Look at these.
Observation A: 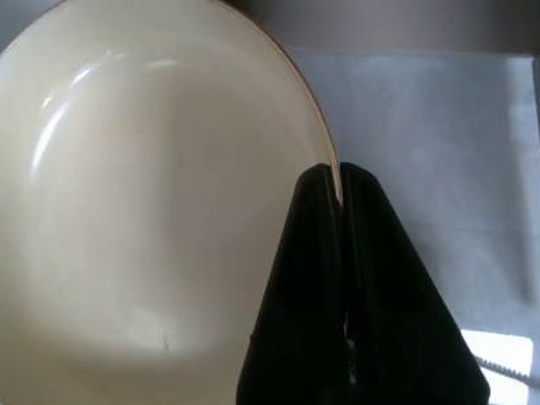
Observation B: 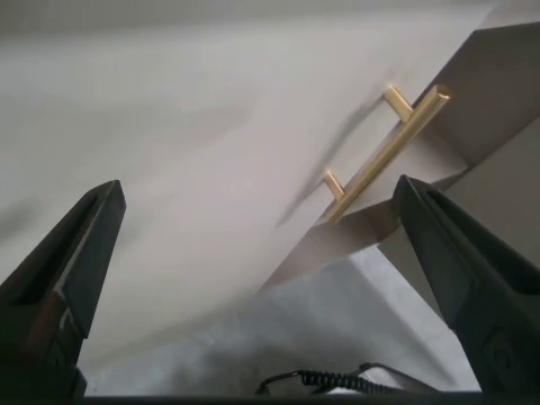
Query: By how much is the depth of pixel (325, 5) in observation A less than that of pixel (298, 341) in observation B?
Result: 23.2 cm
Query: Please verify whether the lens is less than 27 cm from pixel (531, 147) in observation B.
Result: no
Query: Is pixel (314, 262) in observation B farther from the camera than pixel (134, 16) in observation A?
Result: yes
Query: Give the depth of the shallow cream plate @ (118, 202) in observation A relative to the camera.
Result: 17.4 cm
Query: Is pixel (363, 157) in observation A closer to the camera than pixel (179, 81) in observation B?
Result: no
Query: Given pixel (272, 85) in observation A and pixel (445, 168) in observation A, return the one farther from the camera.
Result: pixel (445, 168) in observation A
